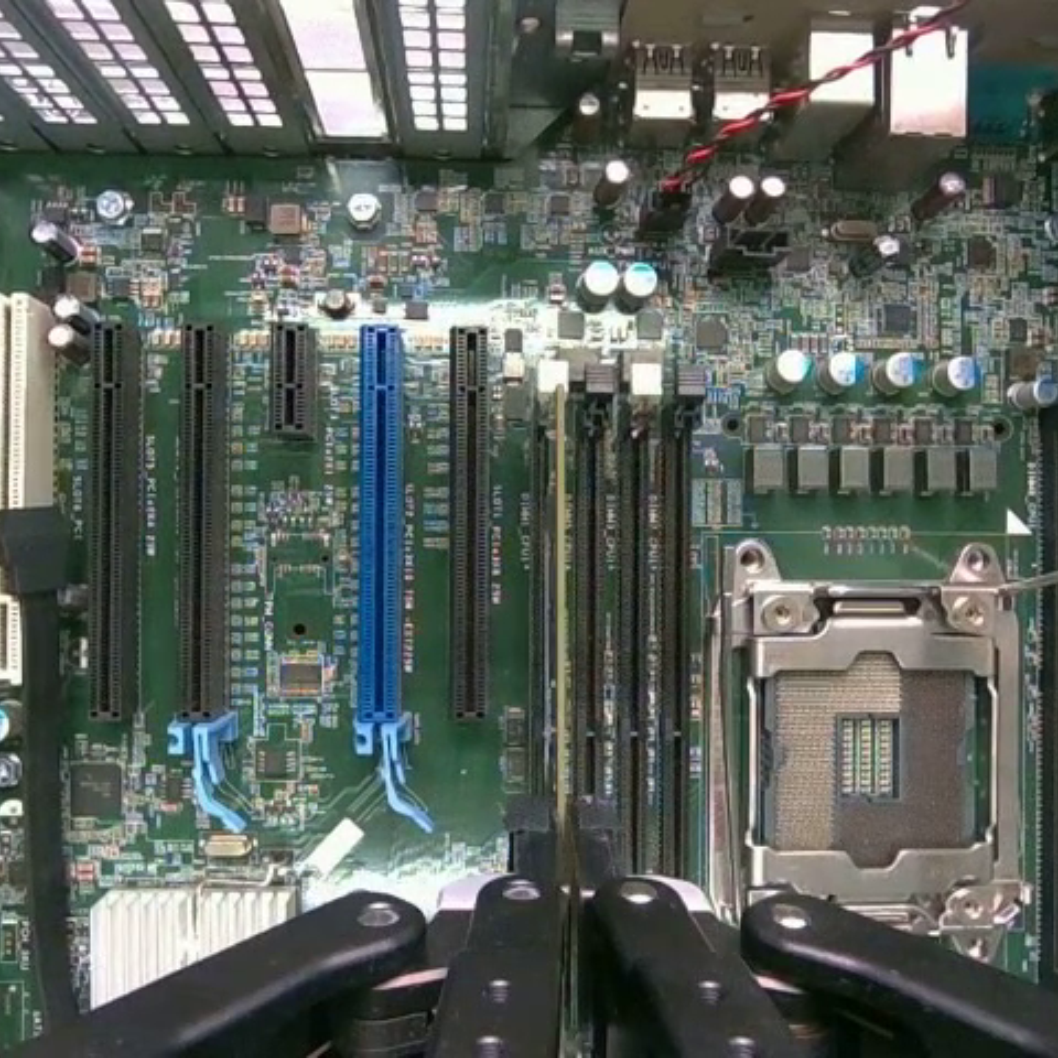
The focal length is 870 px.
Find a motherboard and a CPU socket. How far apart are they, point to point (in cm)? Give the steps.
Motherboard: pixel (474, 490), depth ≈ 20.2 cm
CPU socket: pixel (871, 761), depth ≈ 20.6 cm
Offset across the image ≈ 11.4 cm
Depth offset = 20.6 − 20.2 = 0.4 cm
Total distance = √(offset across the image² + depth offset²) = √(11.4² + 0.4²) = 11.4 cm
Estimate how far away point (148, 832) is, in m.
0.20
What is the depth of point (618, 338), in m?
0.21
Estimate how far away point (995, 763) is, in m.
0.21
